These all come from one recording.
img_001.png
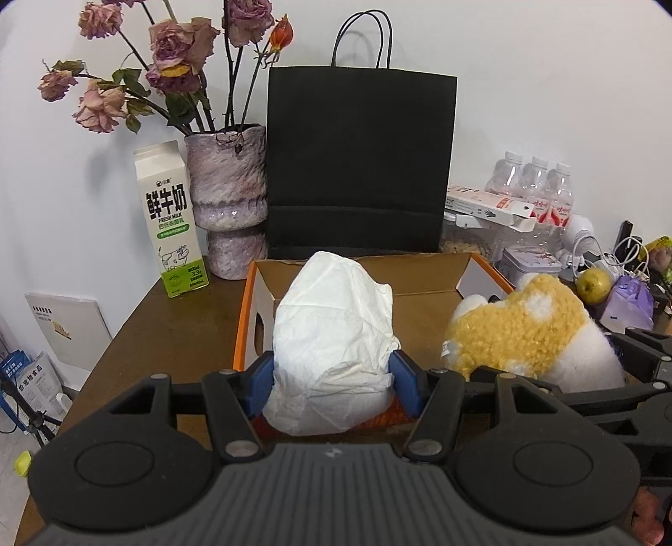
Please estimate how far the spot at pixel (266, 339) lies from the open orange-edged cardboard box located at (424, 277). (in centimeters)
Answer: 24.7
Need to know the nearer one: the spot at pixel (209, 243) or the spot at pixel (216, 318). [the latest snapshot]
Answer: spot at pixel (216, 318)
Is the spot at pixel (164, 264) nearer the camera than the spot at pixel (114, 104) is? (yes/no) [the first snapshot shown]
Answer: no
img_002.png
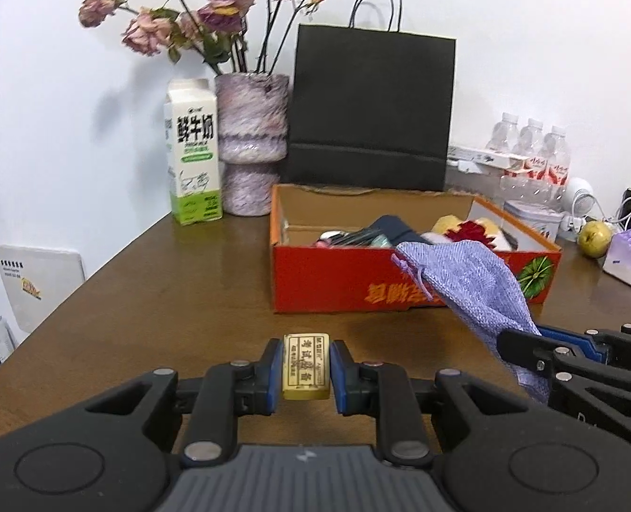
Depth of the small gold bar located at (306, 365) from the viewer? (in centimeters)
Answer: 13.1
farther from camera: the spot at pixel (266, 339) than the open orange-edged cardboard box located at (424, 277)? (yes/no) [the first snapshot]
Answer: no
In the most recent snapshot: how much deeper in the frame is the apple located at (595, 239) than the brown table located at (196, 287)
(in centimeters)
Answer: 12.1
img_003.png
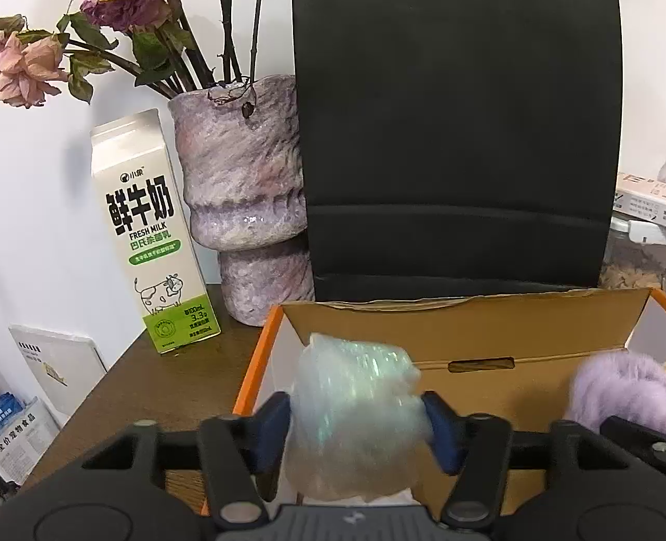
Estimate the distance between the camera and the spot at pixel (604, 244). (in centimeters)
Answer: 25.8
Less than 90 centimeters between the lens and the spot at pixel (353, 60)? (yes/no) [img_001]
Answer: yes
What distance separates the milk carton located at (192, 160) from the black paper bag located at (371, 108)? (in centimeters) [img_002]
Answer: 28.5
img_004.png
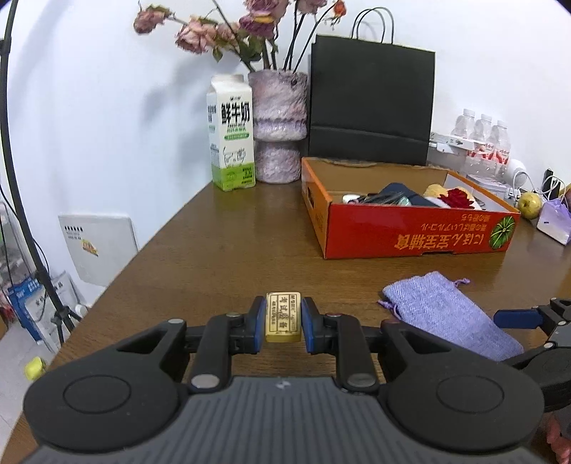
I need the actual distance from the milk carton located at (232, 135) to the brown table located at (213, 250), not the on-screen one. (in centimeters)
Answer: 25.5
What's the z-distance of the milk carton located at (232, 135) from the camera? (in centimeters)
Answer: 47.1
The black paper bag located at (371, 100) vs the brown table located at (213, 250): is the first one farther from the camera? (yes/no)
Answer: yes
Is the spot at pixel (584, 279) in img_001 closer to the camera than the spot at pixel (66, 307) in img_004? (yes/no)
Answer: yes
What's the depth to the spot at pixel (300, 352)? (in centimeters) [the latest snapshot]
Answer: 19.3
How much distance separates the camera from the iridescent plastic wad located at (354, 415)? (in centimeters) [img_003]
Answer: 11.1
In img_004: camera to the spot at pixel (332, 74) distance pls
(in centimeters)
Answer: 44.2
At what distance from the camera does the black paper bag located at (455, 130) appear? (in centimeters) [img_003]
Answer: 26.3
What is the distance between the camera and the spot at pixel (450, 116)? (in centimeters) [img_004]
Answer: 53.4
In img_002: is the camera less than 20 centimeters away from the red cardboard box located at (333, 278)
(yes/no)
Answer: no
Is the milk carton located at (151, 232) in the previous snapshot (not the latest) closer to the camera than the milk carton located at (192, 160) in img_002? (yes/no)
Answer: yes
